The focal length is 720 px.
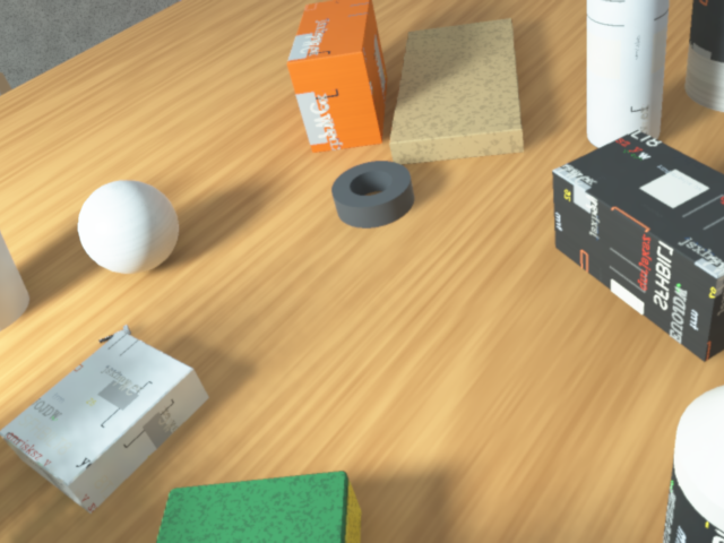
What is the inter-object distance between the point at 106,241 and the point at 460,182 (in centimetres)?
25.5

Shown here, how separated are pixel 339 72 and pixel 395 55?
0.185m

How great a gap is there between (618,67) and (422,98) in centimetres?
17.8

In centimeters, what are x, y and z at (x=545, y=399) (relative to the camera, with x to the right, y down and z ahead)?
(9.8, 6.8, 37.9)

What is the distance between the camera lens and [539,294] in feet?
1.440

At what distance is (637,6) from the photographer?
0.454 meters

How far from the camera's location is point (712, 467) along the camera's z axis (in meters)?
0.232

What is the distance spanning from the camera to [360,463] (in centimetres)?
37.5

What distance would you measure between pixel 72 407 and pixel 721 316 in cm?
34.9

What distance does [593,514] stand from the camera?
326 millimetres

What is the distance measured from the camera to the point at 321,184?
58.2cm

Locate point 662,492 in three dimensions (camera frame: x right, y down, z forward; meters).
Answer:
(0.139, 0.102, 0.326)

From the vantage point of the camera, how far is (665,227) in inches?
14.52

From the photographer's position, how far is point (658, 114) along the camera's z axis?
20.27 inches

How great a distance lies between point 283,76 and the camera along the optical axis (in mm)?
752

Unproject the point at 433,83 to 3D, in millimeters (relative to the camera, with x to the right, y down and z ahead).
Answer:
(63, -165, 629)

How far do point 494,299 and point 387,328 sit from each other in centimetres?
6.9
